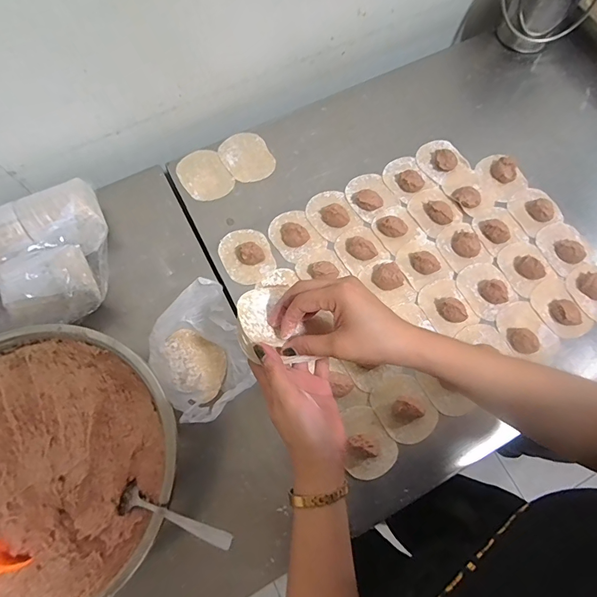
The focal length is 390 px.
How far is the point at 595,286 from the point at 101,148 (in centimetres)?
76.4

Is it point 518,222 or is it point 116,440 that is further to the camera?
point 518,222

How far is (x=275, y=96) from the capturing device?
674 mm

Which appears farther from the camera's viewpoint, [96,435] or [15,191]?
[15,191]

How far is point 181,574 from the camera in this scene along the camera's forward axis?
0.482m

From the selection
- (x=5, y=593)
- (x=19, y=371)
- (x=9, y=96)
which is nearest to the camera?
(x=5, y=593)

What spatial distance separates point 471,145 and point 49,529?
30.13 inches

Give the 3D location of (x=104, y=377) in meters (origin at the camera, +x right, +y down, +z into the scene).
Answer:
(-0.213, 0.087, 0.446)

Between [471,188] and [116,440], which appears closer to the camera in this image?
[116,440]

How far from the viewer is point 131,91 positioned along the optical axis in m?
0.561

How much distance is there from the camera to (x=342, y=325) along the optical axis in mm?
327

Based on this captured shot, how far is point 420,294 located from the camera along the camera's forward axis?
57.4cm

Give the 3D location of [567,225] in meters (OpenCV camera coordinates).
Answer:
(0.429, -0.116, 0.596)

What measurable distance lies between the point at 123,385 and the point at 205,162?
1.225 feet

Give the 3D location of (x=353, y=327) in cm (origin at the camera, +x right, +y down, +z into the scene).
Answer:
(4.7, 2.5, 32.6)

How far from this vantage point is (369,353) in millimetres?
326

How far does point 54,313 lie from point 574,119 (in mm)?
861

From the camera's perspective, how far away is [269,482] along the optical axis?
50.2cm

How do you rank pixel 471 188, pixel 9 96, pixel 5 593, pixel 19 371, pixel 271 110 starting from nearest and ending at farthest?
pixel 5 593, pixel 19 371, pixel 9 96, pixel 471 188, pixel 271 110

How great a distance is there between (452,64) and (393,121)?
0.159m

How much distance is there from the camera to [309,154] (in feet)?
2.100

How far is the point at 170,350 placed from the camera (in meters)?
0.527

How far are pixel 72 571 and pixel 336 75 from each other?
77.4cm
